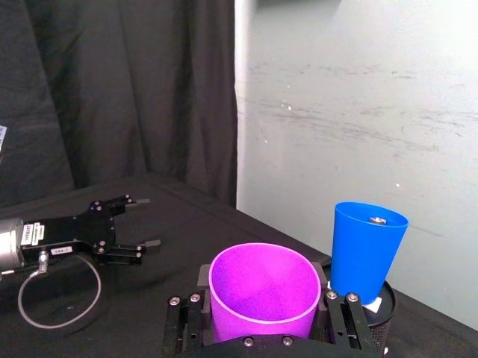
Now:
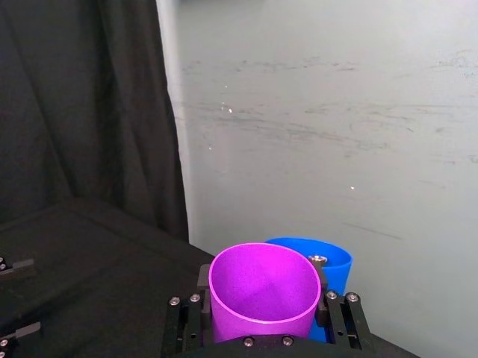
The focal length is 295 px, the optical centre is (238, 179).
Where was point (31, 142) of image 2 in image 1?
[122, 121]
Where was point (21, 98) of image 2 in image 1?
[121, 83]
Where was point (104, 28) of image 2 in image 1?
[190, 30]
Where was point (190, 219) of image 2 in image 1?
[238, 205]
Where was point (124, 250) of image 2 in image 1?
[195, 214]
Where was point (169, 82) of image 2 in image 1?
[236, 79]
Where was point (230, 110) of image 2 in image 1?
[289, 108]
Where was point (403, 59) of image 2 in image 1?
[459, 70]
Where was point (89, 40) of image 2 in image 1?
[177, 39]
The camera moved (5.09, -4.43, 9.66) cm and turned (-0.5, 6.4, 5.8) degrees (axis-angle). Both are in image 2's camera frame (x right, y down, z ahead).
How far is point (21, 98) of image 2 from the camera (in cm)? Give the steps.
Match in image 1: (121, 83)
Lens distortion: small
With the camera's turn undone = (121, 83) rotated by (0.5, -6.4, -5.8) degrees = (71, 90)
Parallax in x = 71 - 21 = 50 px
Pixels from centre = 71 - 238 = -167 px
Depth = (focal length * move right - pixels from centre * move ahead) / parallax = (295 * 5.09 - (-167) * 9.66) / 50 = (1501.55 - (-1613.22)) / 50 = 3114.77 / 50 = 62.3 cm
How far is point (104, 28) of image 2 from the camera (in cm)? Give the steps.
Match in image 1: (190, 30)
Lens distortion: small
With the camera's turn undone = (190, 30) rotated by (0.5, -6.4, -5.8) degrees = (140, 30)
Parallax in x = 140 - 104 = 36 px
Pixels from centre = 140 - 238 = -98 px
Depth = (focal length * move right - pixels from centre * move ahead) / parallax = (295 * 5.09 - (-98) * 9.66) / 36 = (1501.55 - (-946.68)) / 36 = 2448.23 / 36 = 68.0 cm
